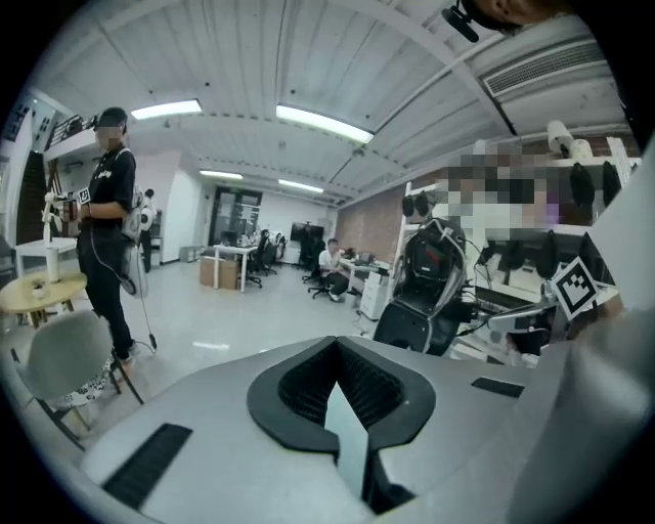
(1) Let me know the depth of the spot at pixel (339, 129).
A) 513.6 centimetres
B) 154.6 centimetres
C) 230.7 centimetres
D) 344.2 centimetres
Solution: B)
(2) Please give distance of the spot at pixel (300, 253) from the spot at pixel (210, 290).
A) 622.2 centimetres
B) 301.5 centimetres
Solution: B)
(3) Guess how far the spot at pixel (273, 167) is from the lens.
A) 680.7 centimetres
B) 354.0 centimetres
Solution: B)
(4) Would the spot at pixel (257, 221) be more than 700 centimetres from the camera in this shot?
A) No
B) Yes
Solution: A)
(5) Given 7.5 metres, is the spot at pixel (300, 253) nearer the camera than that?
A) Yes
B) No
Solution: A)
